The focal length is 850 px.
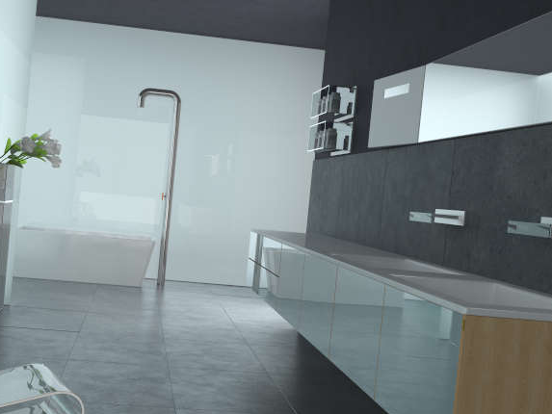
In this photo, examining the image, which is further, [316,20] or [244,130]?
[244,130]

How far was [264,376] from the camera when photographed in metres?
6.66

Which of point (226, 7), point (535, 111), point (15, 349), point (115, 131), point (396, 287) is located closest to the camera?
point (396, 287)

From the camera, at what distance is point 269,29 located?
39.9 feet

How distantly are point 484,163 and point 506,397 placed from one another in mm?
2011

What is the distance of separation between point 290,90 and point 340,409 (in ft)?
26.4

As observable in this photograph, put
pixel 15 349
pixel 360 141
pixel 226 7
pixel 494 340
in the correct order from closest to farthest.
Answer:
pixel 494 340, pixel 15 349, pixel 360 141, pixel 226 7

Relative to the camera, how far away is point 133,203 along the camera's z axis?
1290 cm

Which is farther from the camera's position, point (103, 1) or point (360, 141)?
point (103, 1)

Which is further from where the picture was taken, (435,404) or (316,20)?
(316,20)

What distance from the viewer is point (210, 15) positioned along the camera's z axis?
1159 centimetres

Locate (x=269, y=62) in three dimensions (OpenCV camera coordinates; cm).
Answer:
(-11, -223, 1318)

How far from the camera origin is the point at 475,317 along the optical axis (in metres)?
2.96

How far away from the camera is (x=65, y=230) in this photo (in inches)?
460

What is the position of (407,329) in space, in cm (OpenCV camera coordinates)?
(54, 50, 350)

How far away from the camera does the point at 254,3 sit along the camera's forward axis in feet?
34.8

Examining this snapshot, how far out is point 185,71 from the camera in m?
13.0

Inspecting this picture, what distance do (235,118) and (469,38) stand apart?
26.7 ft

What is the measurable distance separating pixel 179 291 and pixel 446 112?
708 cm

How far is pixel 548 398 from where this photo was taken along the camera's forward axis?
301 centimetres

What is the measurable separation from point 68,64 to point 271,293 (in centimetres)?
714

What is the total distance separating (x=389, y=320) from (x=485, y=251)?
1.10 metres

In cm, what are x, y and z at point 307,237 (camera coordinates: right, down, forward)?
(28, 27, 758)
